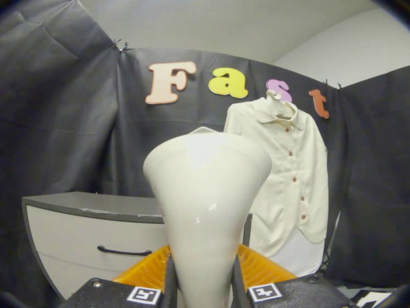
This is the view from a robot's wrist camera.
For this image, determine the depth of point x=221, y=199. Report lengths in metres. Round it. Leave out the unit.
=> 0.11
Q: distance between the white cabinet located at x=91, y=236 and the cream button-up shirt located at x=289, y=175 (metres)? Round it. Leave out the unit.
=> 0.58
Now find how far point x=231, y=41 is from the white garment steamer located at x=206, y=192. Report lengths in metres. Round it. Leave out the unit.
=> 2.54
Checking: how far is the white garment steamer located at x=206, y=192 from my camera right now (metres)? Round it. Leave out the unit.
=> 0.11
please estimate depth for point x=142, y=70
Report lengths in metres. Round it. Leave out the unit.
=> 0.89
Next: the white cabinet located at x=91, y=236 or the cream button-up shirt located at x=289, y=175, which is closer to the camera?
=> white cabinet
